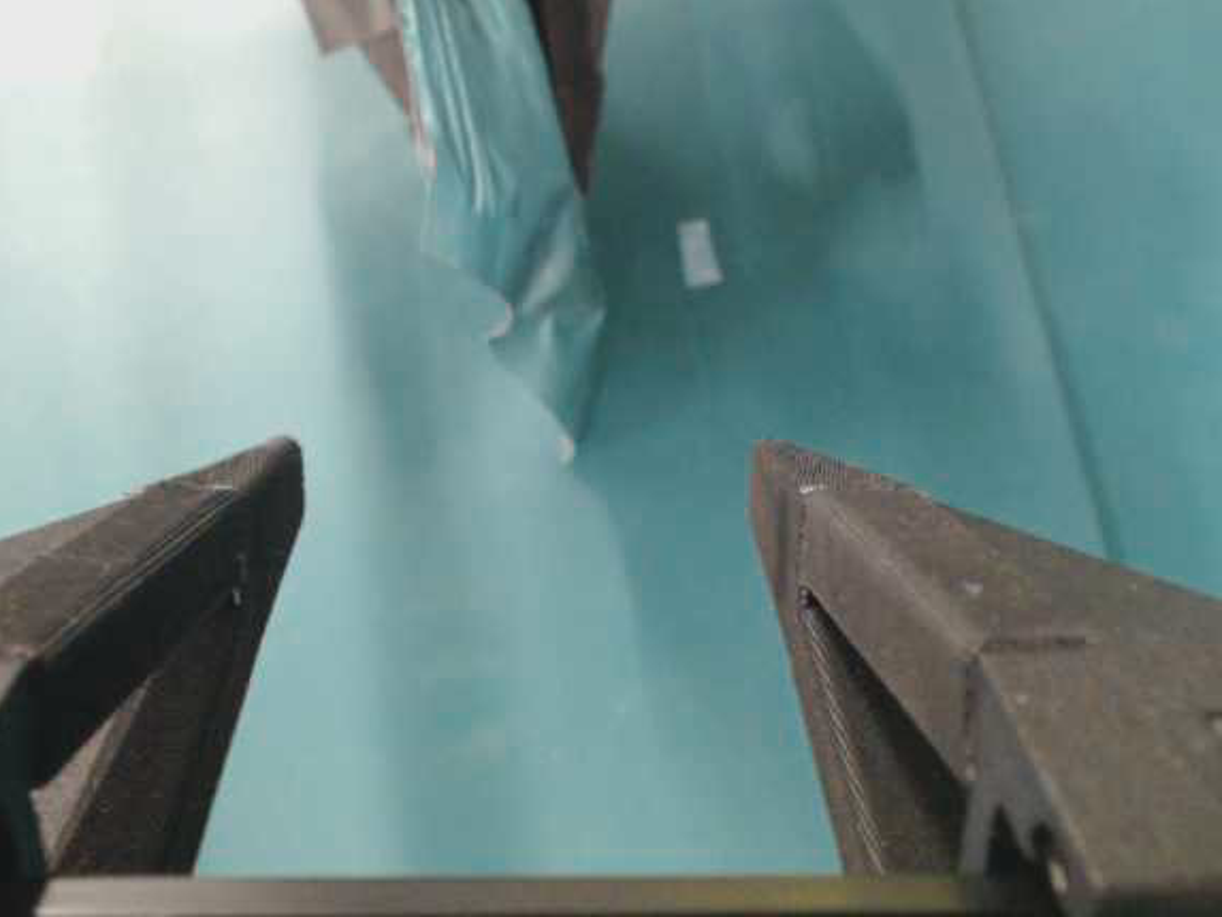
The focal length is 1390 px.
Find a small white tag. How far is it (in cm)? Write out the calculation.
Location: (700, 252)
Opposite edges: (688, 218), (706, 289)
Apparent span = sqrt((706 - 688)^2 + (289 - 218)^2) = 73 px
Physical span: about 2.1 cm
Depth = focal length * physical span / apparent span = 1390 * 2.1 / 73 = 40.0 cm
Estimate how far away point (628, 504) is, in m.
0.361
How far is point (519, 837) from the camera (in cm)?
34.0
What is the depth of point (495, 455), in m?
0.366
